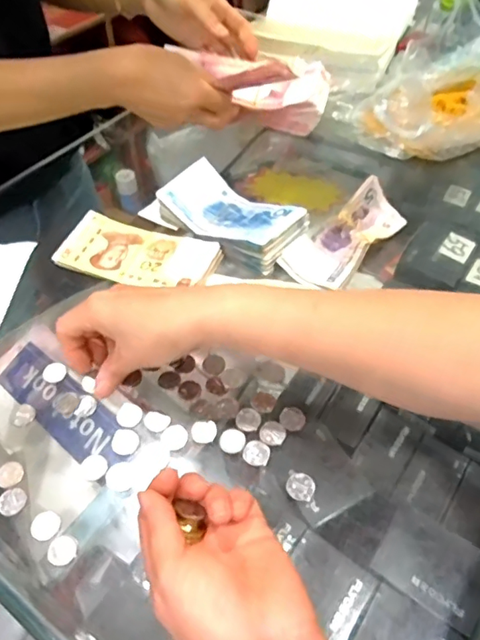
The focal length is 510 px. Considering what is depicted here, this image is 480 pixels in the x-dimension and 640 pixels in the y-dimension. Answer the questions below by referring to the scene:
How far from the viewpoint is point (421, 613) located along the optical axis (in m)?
0.36

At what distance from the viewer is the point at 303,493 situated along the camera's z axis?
0.34m

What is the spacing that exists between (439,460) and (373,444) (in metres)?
0.06

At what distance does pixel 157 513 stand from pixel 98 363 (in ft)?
0.51

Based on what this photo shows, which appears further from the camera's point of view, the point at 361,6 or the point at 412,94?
the point at 361,6

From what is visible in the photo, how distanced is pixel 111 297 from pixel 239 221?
0.18m

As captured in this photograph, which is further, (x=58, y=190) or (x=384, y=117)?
(x=58, y=190)

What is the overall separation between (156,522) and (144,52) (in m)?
0.45

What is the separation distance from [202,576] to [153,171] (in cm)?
159.1

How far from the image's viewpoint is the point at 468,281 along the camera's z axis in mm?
529

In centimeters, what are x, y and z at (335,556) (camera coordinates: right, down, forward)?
(7.2, 17.8, 38.5)

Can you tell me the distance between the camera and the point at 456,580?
0.37 metres

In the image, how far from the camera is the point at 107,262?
0.48 m

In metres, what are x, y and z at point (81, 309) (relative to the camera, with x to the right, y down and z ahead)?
(-0.114, -0.007, 0.367)

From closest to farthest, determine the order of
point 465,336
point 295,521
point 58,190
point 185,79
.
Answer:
point 465,336 < point 295,521 < point 185,79 < point 58,190

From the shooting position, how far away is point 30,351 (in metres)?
0.58

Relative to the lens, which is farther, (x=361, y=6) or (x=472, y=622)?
(x=361, y=6)

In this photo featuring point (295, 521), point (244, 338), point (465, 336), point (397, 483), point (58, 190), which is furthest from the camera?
point (58, 190)

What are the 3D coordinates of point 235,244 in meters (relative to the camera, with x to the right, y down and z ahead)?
(-0.005, -0.070, 0.473)

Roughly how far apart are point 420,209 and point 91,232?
0.47 metres

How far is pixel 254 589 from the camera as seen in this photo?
0.843 ft

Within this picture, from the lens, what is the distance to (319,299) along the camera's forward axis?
0.33 metres

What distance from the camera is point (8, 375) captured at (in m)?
0.57
